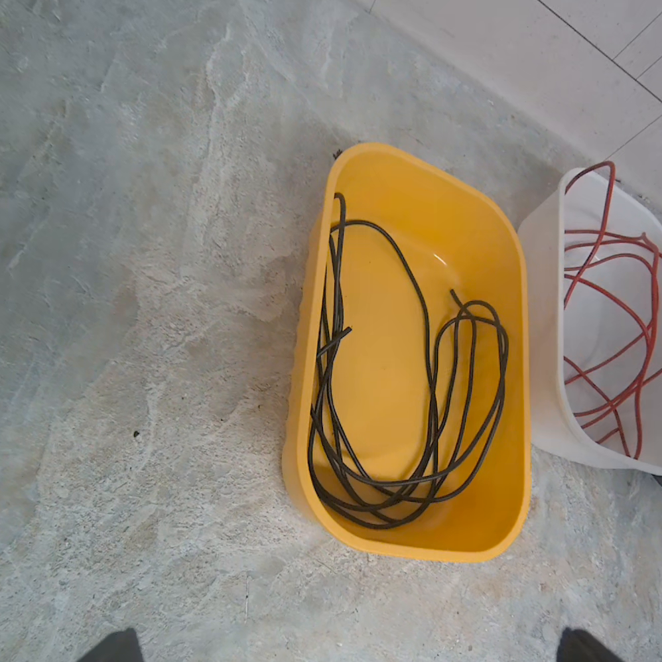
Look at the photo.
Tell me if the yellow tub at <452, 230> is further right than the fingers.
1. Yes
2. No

1.

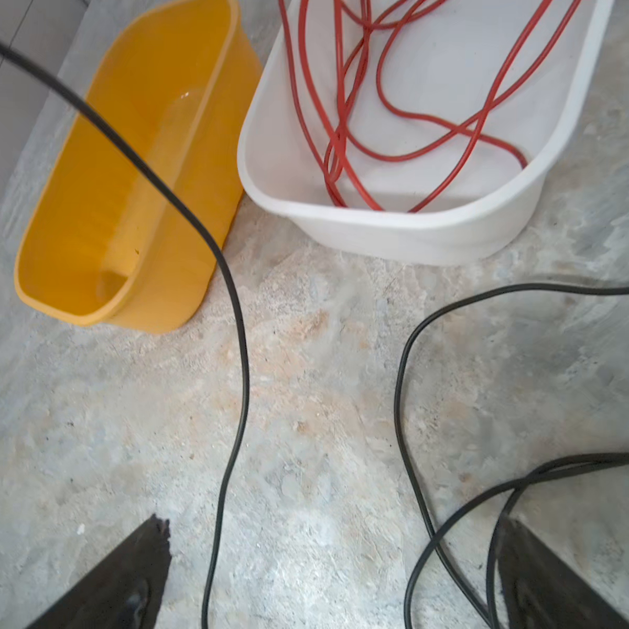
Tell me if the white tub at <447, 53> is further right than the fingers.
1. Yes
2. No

1.

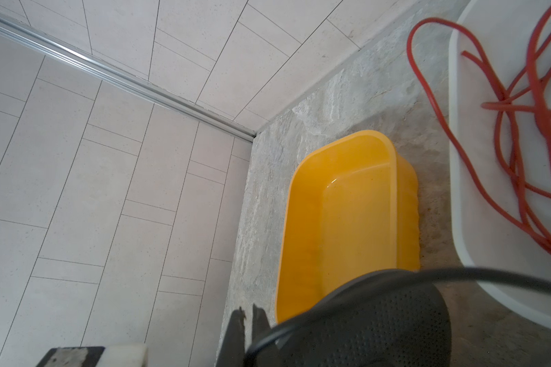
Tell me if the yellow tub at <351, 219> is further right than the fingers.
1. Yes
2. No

1.

